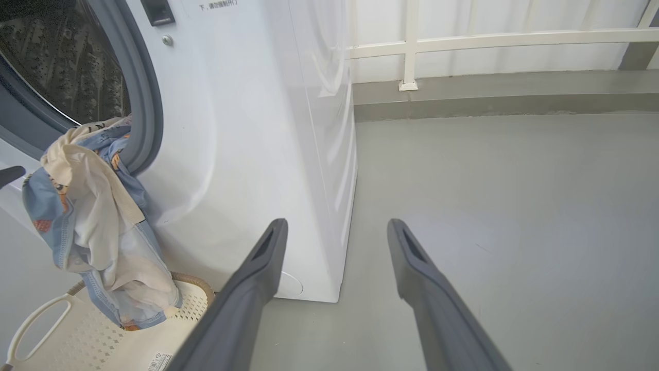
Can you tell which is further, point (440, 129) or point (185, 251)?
point (440, 129)

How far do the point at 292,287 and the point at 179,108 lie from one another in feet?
0.94

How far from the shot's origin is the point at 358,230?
0.55 metres

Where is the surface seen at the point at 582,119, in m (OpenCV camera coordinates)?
(0.788, -0.206, 0.759)

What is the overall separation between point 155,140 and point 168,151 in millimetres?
17

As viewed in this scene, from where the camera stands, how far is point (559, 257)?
43.4 cm

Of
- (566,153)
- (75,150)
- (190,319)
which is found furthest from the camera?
(566,153)

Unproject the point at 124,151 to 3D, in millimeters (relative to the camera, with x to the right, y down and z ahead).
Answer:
(-236, -40, 288)

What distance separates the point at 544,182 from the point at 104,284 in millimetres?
846

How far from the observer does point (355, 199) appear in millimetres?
628

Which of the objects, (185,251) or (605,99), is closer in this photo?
(185,251)

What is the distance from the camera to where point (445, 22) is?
2.678 ft

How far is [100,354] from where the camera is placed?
0.40 metres

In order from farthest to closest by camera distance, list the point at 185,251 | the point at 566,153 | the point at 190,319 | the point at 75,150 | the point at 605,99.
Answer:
the point at 605,99, the point at 566,153, the point at 190,319, the point at 185,251, the point at 75,150

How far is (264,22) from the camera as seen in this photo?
0.555 feet

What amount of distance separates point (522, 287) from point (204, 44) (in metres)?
0.54

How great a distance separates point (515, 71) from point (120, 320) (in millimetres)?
1308

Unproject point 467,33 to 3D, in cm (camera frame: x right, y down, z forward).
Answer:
(45.7, -50.3, 82.0)

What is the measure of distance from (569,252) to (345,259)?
400 mm

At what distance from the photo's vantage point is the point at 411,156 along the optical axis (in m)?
0.74

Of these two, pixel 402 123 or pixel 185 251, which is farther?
pixel 402 123

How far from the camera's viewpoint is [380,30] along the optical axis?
847mm

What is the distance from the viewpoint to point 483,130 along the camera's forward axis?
0.79 meters
